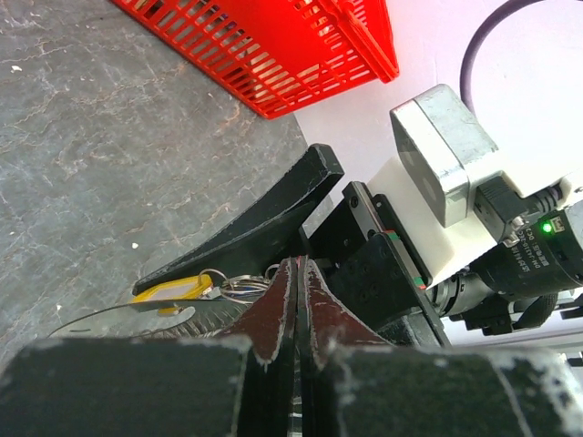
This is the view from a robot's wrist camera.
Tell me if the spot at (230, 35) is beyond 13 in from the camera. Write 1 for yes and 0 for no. 1
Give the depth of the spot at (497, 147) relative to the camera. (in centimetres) Somewhere near 13.4 cm.
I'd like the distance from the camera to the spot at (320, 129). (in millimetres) Around 828 mm.
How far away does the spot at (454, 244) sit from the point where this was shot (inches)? Roughly 6.4 in from the viewpoint.
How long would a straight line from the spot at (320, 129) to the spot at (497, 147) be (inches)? Close to 28.1 in.
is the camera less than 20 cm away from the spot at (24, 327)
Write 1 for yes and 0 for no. 0
